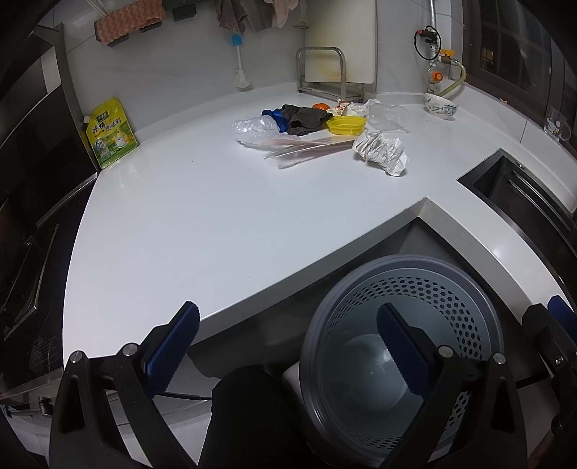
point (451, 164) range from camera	11.6 inches
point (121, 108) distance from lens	15.1 inches
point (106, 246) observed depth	8.8 inches
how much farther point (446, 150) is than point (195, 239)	4.4 inches
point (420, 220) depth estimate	11.3 inches
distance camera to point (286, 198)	9.8 inches
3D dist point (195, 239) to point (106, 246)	5.8 inches
